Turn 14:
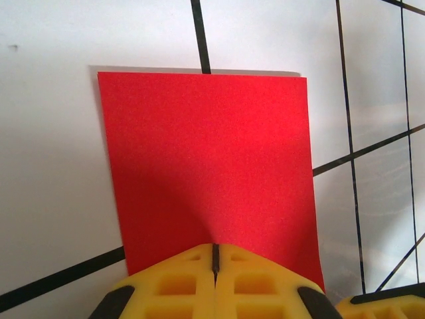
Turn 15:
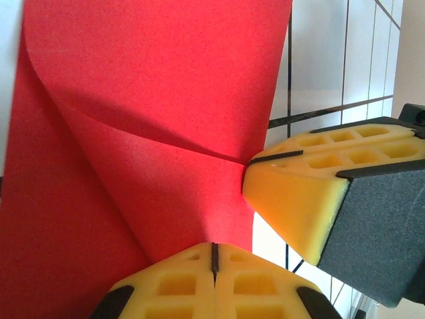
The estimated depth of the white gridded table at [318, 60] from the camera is 16.5 cm.
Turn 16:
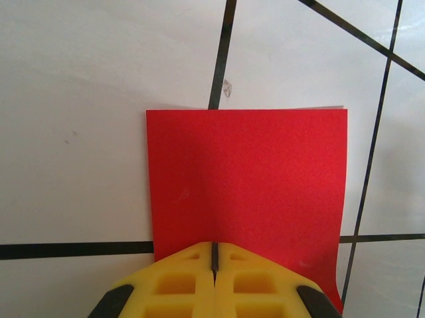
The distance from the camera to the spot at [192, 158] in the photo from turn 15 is 8.7 cm.
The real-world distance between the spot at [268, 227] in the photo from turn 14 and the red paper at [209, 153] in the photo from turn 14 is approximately 4.1 cm.
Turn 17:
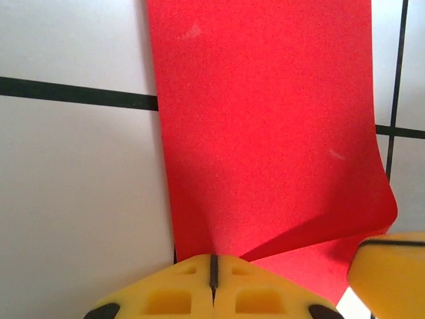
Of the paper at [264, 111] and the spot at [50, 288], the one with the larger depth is the paper at [264, 111].
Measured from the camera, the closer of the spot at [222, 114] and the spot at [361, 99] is the spot at [222, 114].
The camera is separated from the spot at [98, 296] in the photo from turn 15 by 6.9 cm.
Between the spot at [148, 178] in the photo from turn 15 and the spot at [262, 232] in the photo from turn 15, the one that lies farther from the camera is the spot at [262, 232] in the photo from turn 15.
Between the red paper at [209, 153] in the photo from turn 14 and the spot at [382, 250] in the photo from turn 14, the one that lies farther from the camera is the spot at [382, 250] in the photo from turn 14.
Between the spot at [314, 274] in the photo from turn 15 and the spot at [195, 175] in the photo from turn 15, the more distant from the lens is the spot at [314, 274] in the photo from turn 15.
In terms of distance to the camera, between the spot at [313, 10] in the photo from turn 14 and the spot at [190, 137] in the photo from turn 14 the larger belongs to the spot at [313, 10] in the photo from turn 14.
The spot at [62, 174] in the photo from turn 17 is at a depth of 7.3 cm.
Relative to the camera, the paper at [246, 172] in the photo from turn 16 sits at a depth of 9.8 cm.
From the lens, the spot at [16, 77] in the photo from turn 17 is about 6.6 cm away.
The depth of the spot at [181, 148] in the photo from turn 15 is 8.3 cm.
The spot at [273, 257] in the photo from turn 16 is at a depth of 11.1 cm.
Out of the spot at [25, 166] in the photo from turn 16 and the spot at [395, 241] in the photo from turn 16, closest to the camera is the spot at [25, 166] in the photo from turn 16.
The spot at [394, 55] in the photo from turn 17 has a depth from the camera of 13.2 cm.
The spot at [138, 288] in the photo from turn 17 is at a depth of 7.1 cm.
